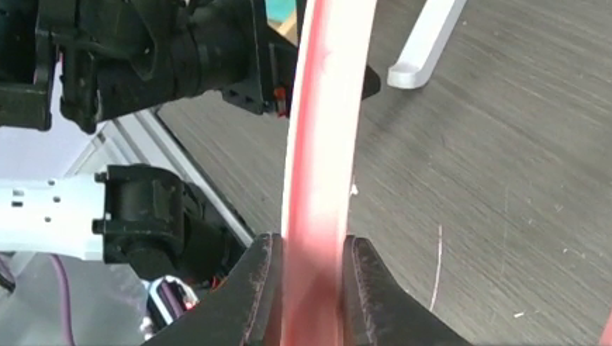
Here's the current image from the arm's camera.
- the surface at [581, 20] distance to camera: 500 mm.
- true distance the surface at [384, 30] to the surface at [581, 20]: 193 mm.
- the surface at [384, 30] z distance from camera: 620 mm.
